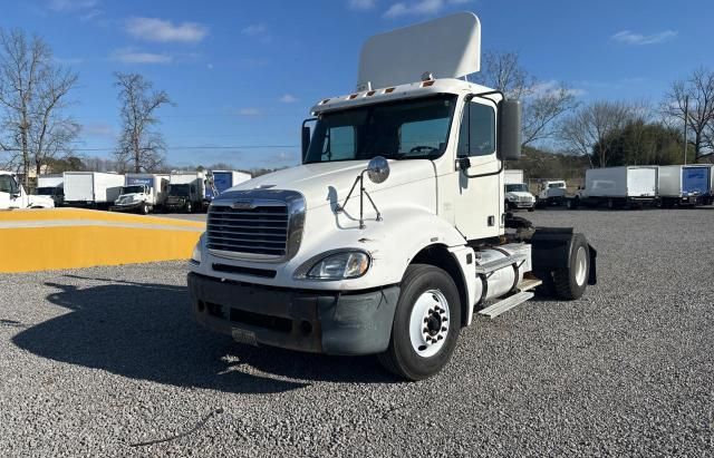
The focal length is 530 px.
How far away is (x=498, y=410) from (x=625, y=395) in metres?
1.08

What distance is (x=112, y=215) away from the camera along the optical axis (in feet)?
37.2

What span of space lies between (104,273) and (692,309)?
9810 millimetres

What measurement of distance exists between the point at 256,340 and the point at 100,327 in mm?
3097

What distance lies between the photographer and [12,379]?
465 centimetres

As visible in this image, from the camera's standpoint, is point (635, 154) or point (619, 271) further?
point (635, 154)

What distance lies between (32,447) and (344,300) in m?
2.24

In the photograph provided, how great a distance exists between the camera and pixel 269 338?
4.21 meters

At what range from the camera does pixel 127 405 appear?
13.4ft

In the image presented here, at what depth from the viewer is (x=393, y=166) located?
500 cm

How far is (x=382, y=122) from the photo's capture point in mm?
5711

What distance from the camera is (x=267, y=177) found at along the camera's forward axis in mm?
5348

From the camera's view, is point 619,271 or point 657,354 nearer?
point 657,354

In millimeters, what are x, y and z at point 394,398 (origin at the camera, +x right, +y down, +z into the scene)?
(293, 1328, 4180)

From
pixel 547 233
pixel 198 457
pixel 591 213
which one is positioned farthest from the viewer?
pixel 591 213

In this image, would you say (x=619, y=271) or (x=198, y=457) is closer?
(x=198, y=457)

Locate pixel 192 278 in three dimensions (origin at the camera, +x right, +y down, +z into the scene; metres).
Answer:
(-1.52, 0.45, 4.94)

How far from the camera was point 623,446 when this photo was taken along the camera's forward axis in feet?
11.0

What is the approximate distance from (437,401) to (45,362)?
147 inches

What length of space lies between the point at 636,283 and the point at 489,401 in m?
5.97

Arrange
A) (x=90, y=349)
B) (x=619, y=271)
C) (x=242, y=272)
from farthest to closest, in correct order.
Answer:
(x=619, y=271)
(x=90, y=349)
(x=242, y=272)

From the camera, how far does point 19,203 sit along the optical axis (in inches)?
725

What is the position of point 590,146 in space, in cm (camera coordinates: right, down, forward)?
(3044, -1075, 6950)
